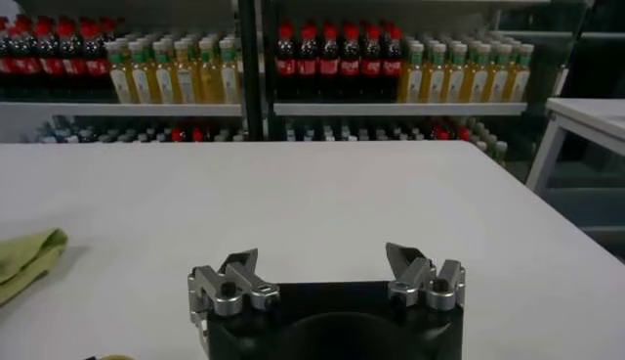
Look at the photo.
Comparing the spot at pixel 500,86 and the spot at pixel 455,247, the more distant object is the spot at pixel 500,86.
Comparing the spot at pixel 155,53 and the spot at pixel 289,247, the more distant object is the spot at pixel 155,53.
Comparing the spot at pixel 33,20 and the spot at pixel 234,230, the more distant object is the spot at pixel 33,20.
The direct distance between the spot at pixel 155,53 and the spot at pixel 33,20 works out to 55cm.
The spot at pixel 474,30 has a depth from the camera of 131cm.
